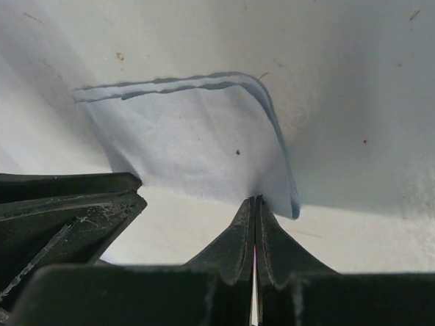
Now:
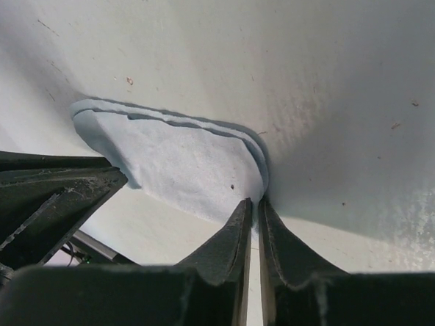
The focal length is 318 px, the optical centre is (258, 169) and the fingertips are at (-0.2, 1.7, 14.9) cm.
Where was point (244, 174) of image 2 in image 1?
[248, 133]
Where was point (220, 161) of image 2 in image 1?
[221, 122]
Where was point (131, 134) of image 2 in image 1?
[128, 120]
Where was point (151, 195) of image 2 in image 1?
[156, 188]
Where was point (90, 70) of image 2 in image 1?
[79, 56]
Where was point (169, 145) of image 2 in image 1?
[166, 120]
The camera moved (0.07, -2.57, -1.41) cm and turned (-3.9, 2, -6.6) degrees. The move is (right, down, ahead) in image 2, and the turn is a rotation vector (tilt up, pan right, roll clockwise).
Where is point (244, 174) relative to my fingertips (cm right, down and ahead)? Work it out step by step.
In image 1: (248, 133)
Lens distortion: small
Without the rotation = (248, 133) rotated by (3.9, -2, 6.6) degrees = (242, 109)
Parallax in y = 109 - 174 = -65 px
Pixels from centre = 109 - 169 = -60 px
Depth = (focal length * move down - pixels from centre * move ahead) / parallax = (318 * (-2.57) - (-60) * (-1.41)) / (-65) = (-817.26 - 84.6) / (-65) = -901.86 / (-65) = 13.9 cm
Right of the camera = (x - centre x) * depth / focal length = (244 - 258) * 13.9 / 318 = -0.6 cm
Down from the camera = (y - centre y) * depth / focal length = (174 - 169) * 13.9 / 318 = 0.2 cm
From the fingertips = (right, down, depth) - fingertips = (-0.6, 0.2, 13.9) - (-0.2, 1.7, 14.9) = (-0.4, -1.5, -1.0) cm
Would the fingertips close on that exact spot? maybe
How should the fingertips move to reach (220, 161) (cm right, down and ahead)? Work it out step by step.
In image 1: (221, 122)
Lens distortion: small
Without the rotation = (221, 122) rotated by (3.9, -2, 6.6) degrees = (216, 95)
Parallax in y = 95 - 161 = -66 px
Pixels from centre = 95 - 169 = -74 px
Depth = (focal length * move down - pixels from centre * move ahead) / parallax = (318 * (-2.57) - (-74) * (-1.41)) / (-66) = (-817.26 - 104.34) / (-66) = -921.6 / (-66) = 14.0 cm
Right of the camera = (x - centre x) * depth / focal length = (220 - 258) * 14.0 / 318 = -1.7 cm
Down from the camera = (y - centre y) * depth / focal length = (161 - 169) * 14.0 / 318 = -0.4 cm
From the fingertips = (right, down, depth) - fingertips = (-1.7, -0.4, 14.0) - (-0.2, 1.7, 14.9) = (-1.5, -2.1, -0.9) cm
Would the fingertips close on that exact spot? no
